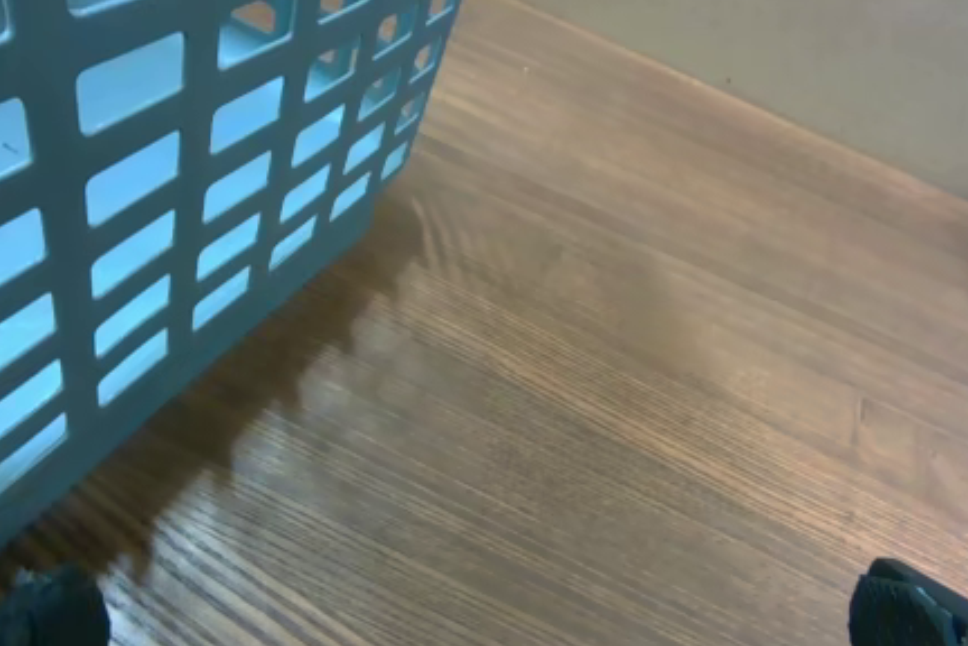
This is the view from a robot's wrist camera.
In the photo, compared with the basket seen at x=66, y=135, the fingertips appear lower.
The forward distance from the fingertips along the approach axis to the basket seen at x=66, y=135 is 60 millimetres.
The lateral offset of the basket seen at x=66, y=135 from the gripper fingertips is 73 millimetres to the left.
